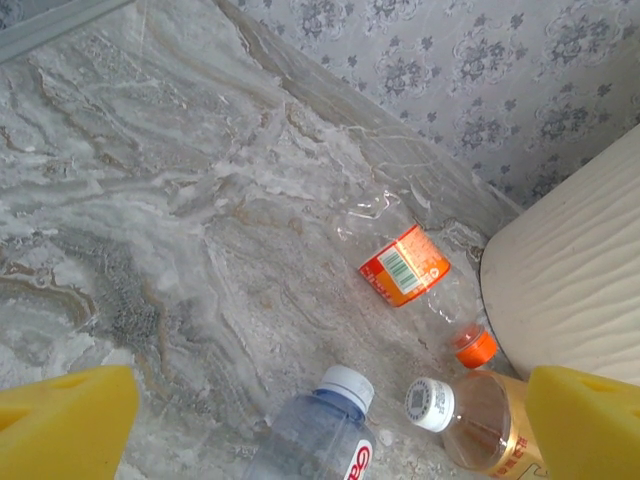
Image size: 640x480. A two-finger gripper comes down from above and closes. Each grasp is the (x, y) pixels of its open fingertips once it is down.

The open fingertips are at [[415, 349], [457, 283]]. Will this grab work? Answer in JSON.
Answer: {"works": false, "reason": "misses"}

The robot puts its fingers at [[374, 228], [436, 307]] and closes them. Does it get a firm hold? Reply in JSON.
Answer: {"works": true}

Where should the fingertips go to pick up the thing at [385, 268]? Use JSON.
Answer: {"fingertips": [[368, 228], [433, 315]]}

